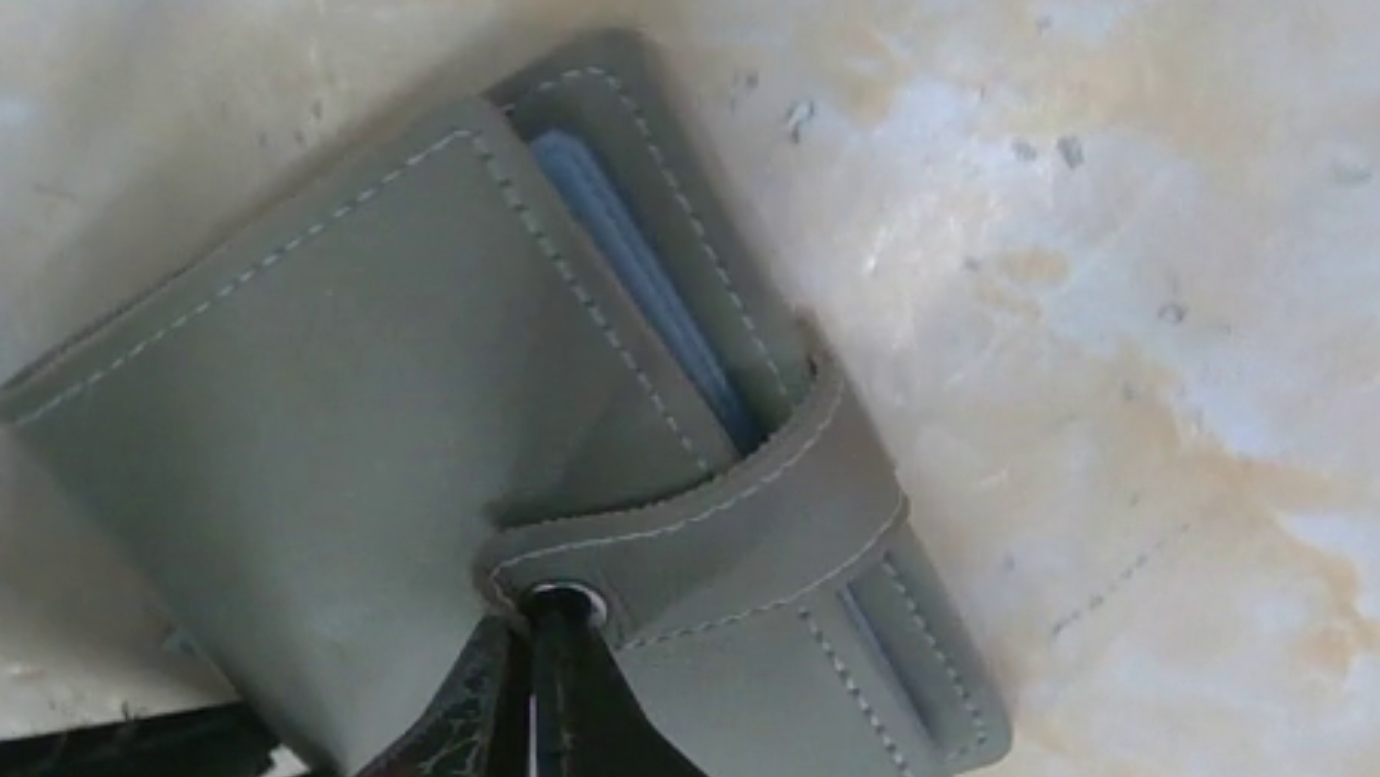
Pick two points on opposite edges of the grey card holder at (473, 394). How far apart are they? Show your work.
Physical size ≈ 8.3 cm
Edges: (278, 727), (842, 372)
Size in the image = √((842 - 278)² + (727 - 372)²) = 666 px
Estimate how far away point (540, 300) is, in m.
0.137
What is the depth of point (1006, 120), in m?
0.135
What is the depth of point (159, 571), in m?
0.159
